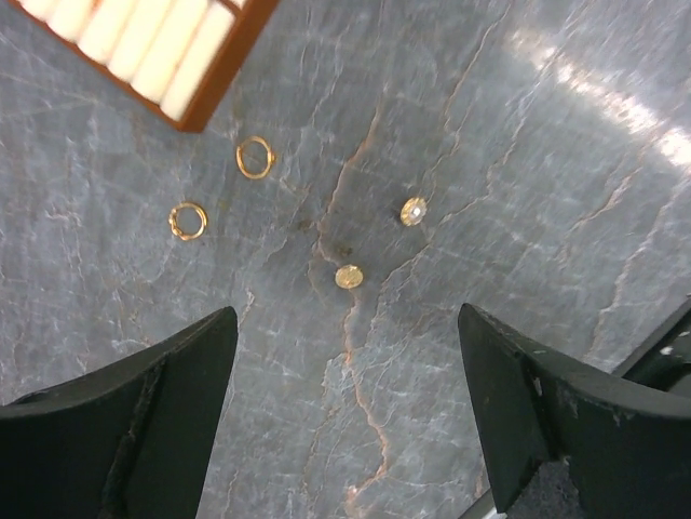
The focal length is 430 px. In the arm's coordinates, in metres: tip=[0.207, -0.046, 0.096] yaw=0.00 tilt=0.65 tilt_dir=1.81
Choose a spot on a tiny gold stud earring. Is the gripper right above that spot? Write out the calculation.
Tiny gold stud earring: pixel (414, 211)
Spot straight below the gripper: (377, 257)
Gap right in the image ≈ 0.019 m
Gap up in the image ≈ 0.026 m
Image right, in the arm's axes = (cos(yaw), sin(yaw)) = (cos(0.00), sin(0.00)) = (1.000, 0.000)
Image up, in the arm's axes = (-sin(yaw), cos(yaw)) = (0.000, 1.000)
Move = gap right * image right + gap up * image up = 0.019 * (1.000, 0.000) + 0.026 * (0.000, 1.000) = (0.019, 0.026) m
New position = tip + move = (0.207, -0.046) + (0.019, 0.026) = (0.226, -0.020) m
Distance to move = sqrt(0.019^2 + 0.026^2) = 0.032 m
Lined up (within 0.02 m)? 0.032 >= 0.02, so no
